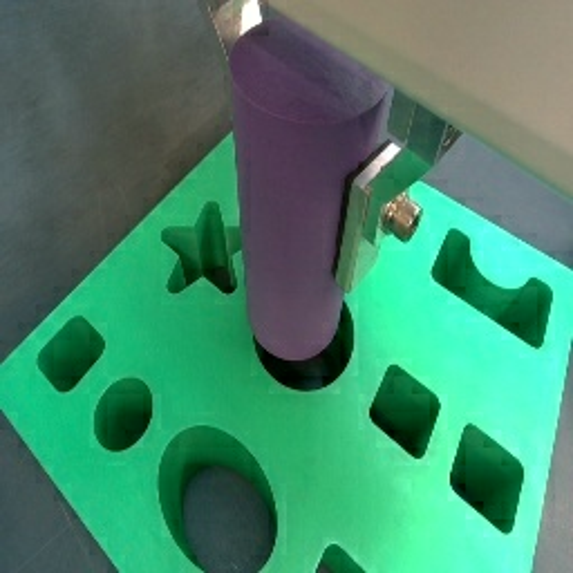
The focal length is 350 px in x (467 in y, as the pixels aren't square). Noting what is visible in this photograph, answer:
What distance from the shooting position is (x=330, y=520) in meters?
0.144

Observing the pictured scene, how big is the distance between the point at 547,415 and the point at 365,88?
151 millimetres

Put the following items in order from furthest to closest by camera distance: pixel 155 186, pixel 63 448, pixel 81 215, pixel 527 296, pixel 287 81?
pixel 155 186 → pixel 81 215 → pixel 527 296 → pixel 63 448 → pixel 287 81

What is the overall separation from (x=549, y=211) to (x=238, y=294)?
285mm

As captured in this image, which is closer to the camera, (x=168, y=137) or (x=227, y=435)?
(x=227, y=435)

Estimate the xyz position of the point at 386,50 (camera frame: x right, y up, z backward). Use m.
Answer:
(0.020, 0.033, -0.065)

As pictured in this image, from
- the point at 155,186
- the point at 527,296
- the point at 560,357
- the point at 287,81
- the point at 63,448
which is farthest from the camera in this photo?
the point at 155,186

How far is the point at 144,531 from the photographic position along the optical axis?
140mm

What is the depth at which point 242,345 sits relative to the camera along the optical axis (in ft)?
0.587

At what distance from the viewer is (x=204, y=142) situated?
0.291m

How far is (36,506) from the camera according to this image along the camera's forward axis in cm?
18.8

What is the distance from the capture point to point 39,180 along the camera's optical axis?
8.81 inches

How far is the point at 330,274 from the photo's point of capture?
13.6 cm

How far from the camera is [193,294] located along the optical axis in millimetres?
192

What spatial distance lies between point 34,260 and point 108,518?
146mm

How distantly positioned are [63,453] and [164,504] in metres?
0.048

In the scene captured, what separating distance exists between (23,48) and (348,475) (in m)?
0.264

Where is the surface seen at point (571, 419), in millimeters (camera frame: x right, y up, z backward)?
(183, -62, -218)

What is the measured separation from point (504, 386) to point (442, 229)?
0.262 ft

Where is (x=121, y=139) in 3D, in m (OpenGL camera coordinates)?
(-0.115, 0.081, -0.253)

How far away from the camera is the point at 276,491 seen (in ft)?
0.487

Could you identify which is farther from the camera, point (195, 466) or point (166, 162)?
point (166, 162)

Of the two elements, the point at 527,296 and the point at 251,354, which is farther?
the point at 527,296
